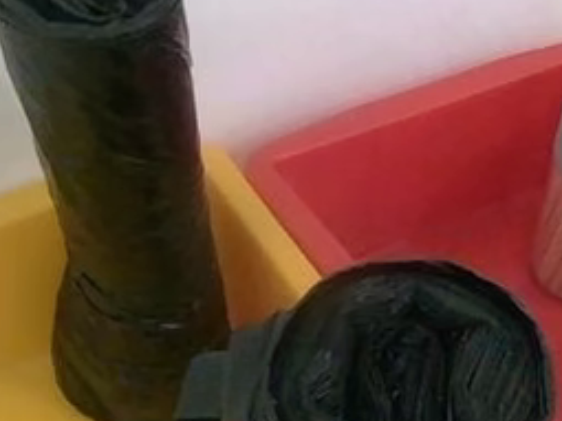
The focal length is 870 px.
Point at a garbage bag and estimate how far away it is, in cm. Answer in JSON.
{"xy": [89, 7], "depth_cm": 20.4}
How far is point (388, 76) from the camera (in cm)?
34.9
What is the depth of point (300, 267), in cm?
27.6
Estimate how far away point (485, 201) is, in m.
0.398
